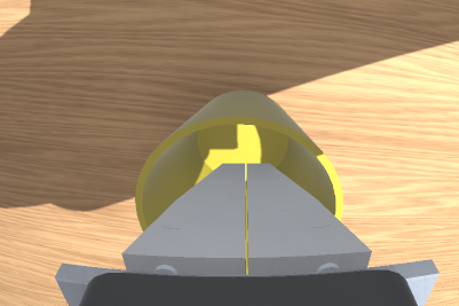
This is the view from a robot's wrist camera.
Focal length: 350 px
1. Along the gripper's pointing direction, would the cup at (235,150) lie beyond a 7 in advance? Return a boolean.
false
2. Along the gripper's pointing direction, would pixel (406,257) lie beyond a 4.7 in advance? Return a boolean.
false
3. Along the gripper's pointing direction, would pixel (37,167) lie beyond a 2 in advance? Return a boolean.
true
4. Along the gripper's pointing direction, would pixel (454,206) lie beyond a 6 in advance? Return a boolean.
false
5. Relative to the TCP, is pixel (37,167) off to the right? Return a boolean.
false
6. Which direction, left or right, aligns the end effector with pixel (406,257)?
My answer: right.
